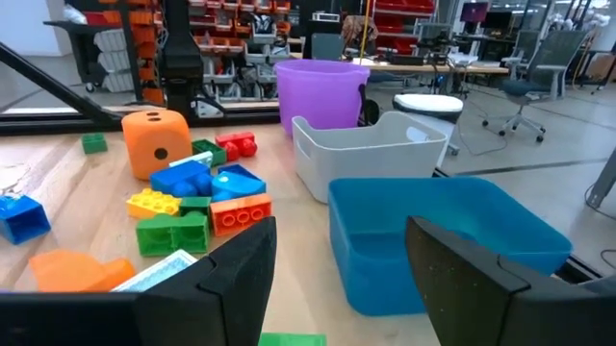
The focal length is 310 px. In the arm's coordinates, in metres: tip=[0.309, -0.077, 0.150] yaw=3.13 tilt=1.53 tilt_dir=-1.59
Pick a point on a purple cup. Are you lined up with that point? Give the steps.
Purple cup: pixel (322, 91)
Where the gripper would land, going straight down: below the image
Gap right in the image ≈ 0.013 m
Gap up in the image ≈ 0.443 m
Image right, in the arm's axes = (cos(yaw), sin(yaw)) = (cos(3.13), sin(3.13)) = (-1.000, 0.012)
Image up, in the arm's axes = (-sin(yaw), cos(yaw)) = (-0.012, -1.000)
Move = gap right * image right + gap up * image up = 0.013 * (-1.000, 0.012) + 0.443 * (-0.012, -1.000) = (-0.018, -0.443) m
Target = tip + move = (0.309, -0.077) + (-0.018, -0.443) = (0.291, -0.520) m
Distance to move = sqrt((-0.018)^2 + (-0.443)^2) = 0.443 m
Lined up (within 0.02 m)? 0.443 >= 0.02, so no
